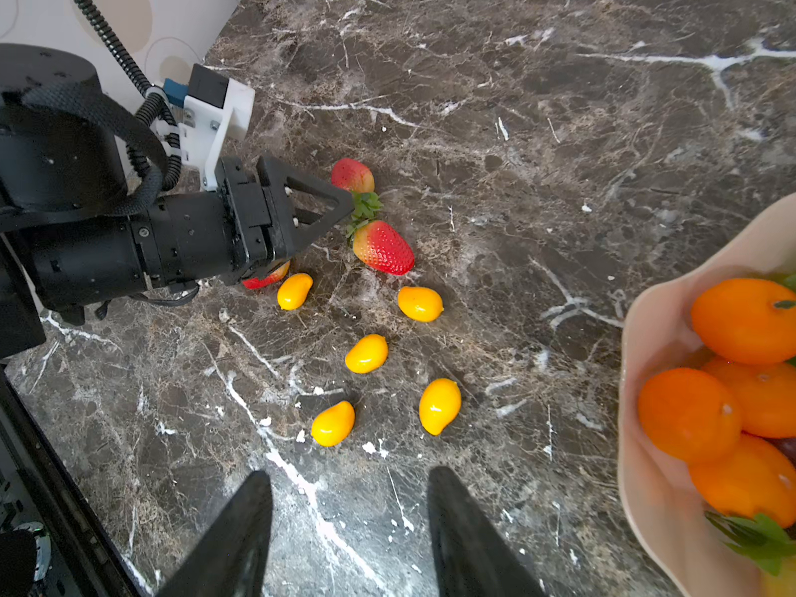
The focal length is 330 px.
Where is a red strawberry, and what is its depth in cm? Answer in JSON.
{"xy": [382, 247], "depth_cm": 29.2}
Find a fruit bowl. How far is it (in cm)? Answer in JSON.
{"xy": [677, 349], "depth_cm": 19.8}
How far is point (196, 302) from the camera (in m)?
0.384
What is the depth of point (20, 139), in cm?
13.8
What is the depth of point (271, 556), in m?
0.276
